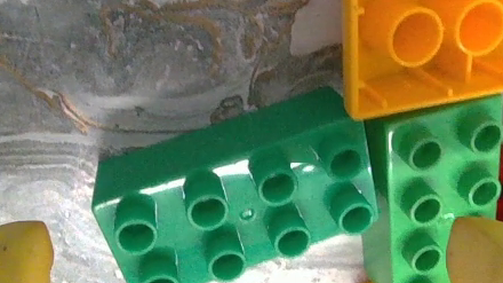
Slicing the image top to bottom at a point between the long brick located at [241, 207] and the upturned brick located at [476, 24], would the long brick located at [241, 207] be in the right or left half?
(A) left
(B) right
A
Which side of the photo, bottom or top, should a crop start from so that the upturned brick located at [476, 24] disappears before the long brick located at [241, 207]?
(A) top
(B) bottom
A
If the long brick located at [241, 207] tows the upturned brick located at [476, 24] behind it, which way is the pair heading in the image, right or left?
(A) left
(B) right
A
